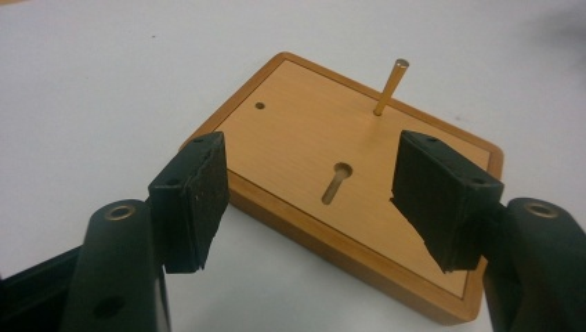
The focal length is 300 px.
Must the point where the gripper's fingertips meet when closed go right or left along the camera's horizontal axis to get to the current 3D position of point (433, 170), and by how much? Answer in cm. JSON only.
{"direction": "right", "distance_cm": 3.5}

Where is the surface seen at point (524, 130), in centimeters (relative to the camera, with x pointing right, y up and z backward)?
(18.8, 2.9, -24.2)

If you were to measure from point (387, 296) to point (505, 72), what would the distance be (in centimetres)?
25.6

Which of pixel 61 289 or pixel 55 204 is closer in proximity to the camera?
pixel 61 289

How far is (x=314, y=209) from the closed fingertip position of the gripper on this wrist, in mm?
58

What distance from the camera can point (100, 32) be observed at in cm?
24.7

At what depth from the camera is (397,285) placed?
14.3 centimetres

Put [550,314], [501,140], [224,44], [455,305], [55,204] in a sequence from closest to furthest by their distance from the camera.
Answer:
[550,314] < [455,305] < [55,204] < [501,140] < [224,44]

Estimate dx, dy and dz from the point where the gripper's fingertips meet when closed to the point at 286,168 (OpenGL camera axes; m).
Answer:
(-0.008, -0.006, -0.063)

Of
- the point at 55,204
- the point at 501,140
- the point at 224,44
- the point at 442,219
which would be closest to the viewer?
the point at 442,219

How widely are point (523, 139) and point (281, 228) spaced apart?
21.0 centimetres

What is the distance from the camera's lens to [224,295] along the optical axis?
14.5cm

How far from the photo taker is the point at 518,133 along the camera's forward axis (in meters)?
0.24

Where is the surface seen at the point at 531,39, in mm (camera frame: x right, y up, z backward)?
(262, 140, -328)

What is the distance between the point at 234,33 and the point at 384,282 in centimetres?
23.5

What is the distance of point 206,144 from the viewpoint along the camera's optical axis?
0.307 feet

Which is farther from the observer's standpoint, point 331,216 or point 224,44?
point 224,44

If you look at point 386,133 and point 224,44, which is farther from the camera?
point 224,44

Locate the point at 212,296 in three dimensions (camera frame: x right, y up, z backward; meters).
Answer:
(-0.039, -0.063, -0.144)

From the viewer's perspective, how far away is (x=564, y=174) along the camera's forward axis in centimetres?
21.9

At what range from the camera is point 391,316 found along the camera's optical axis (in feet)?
0.49

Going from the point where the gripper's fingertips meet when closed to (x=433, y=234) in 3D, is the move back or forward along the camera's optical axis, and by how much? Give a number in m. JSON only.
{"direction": "back", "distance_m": 0.021}

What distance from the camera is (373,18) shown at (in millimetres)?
312

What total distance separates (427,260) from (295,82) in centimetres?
13.9

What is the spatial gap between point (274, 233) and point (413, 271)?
74 mm

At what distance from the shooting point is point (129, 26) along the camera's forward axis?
0.26 metres

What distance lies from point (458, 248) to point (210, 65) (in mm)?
220
